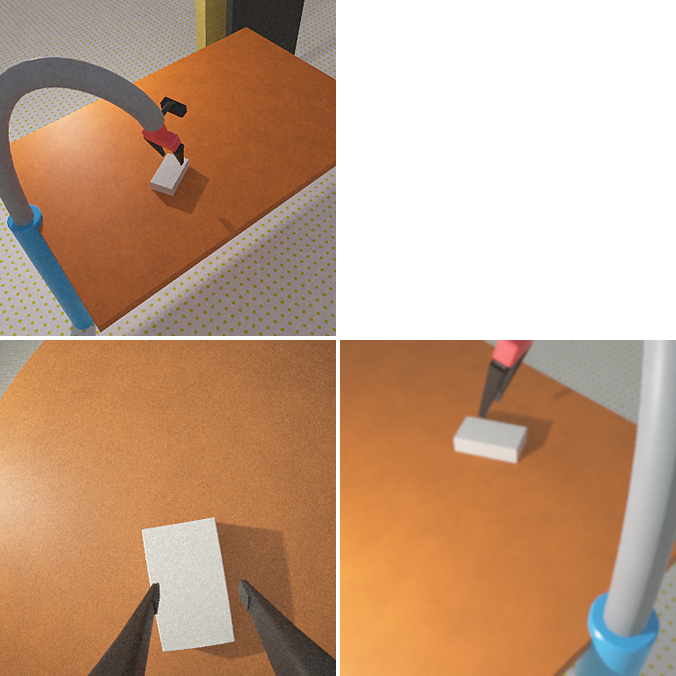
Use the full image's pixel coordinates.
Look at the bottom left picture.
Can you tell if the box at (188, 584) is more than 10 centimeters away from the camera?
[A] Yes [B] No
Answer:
[A] Yes
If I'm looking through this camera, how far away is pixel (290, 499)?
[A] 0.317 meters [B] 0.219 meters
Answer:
[B] 0.219 meters
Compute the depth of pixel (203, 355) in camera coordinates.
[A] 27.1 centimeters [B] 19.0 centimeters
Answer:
[A] 27.1 centimeters
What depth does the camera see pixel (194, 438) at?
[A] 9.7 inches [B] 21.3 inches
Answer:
[A] 9.7 inches
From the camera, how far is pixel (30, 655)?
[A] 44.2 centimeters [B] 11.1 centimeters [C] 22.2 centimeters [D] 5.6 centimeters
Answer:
[C] 22.2 centimeters
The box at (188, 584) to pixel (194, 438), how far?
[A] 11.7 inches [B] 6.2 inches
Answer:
[B] 6.2 inches
